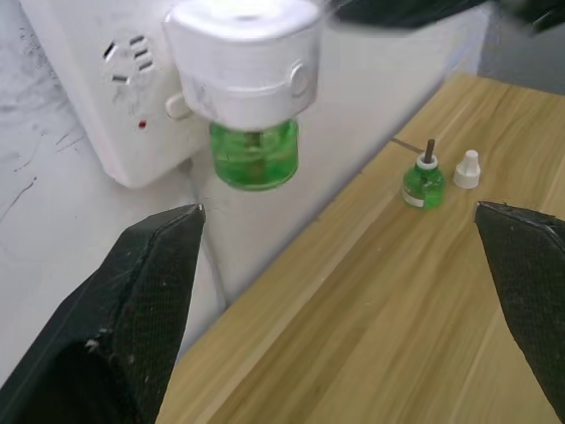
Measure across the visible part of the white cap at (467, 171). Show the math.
Physical span ≈ 3.9 cm
Endpoints: (467, 152), (467, 188)
Apparent span = 188 - 152 = 36 px
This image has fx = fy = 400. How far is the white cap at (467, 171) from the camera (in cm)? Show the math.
Depth = focal length × physical span / apparent span = 400 × 3.9 / 36 = 43.3 cm
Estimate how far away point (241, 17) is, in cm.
15.2
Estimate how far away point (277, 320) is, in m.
0.328
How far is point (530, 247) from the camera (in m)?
0.079
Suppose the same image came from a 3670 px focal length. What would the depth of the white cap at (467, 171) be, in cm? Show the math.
Depth = focal length × physical span / apparent span = 3670 × 3.9 / 36 = 397.6 cm
